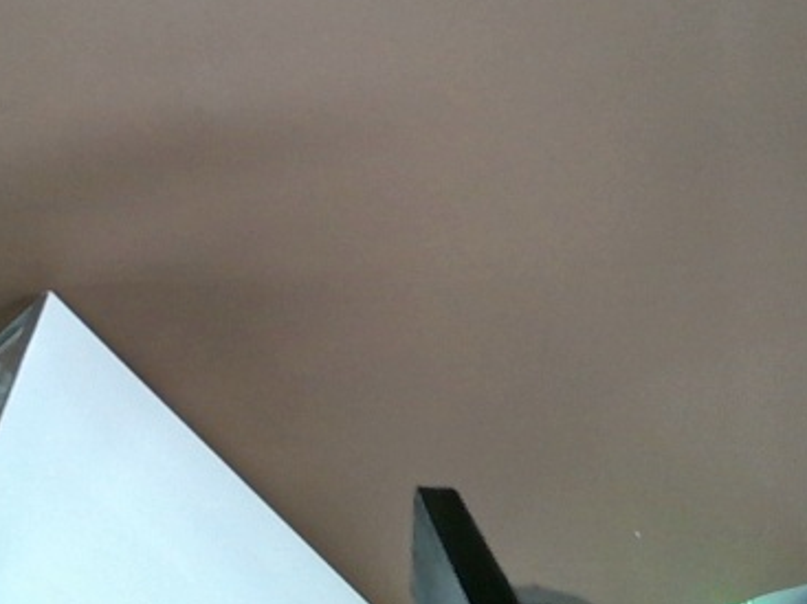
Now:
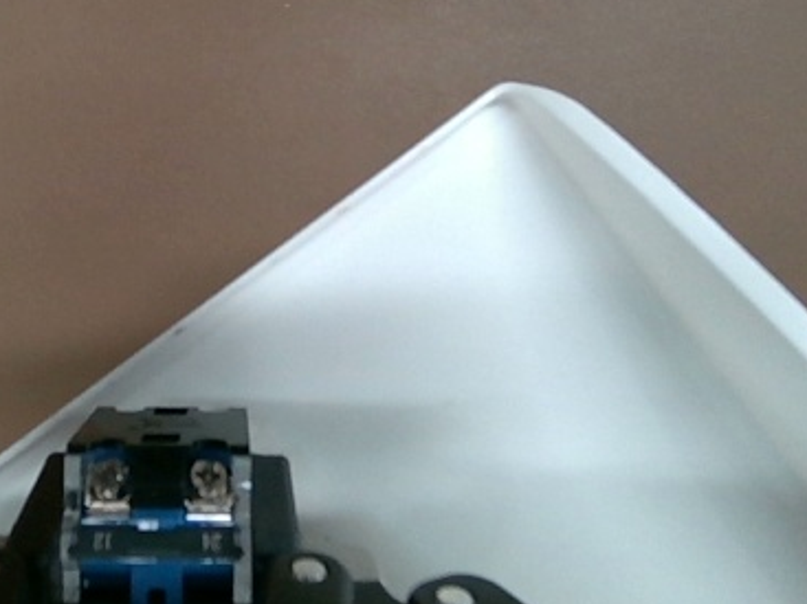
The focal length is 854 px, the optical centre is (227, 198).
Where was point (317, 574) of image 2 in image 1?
on the gripper
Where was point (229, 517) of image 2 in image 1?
moved
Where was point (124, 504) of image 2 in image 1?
moved
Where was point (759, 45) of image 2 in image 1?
[85, 11]
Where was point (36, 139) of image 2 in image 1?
out of view
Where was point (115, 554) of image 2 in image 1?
moved
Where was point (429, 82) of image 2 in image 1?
out of view
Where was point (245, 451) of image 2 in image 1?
moved
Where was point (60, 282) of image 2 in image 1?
out of view
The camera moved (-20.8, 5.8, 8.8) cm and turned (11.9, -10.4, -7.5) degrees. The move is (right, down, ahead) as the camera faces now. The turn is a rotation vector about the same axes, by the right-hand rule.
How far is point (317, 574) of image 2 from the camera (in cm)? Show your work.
Same point in image 1: it moves with the camera, so can't triangulate
Estimated depth ≈ 11.7 cm
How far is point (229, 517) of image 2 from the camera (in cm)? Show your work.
Same point in image 1: it moved, so can't triangulate
Estimated depth ≈ 11.4 cm
